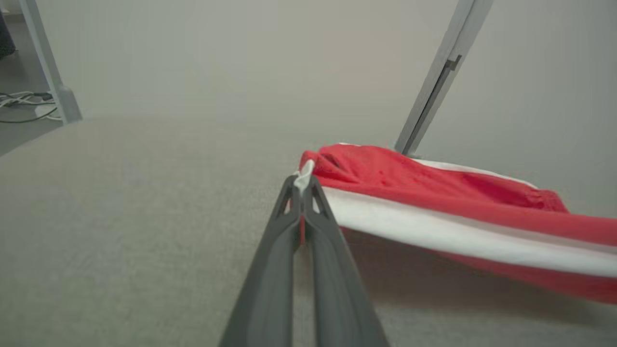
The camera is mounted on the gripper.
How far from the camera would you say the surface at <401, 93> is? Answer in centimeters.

58.6 cm

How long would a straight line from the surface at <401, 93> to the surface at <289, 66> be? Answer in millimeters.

283 mm

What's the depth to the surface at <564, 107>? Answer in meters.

0.561 m

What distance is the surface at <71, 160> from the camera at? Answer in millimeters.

259 mm

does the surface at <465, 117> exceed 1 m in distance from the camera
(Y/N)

N

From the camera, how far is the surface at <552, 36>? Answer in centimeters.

48.4 cm

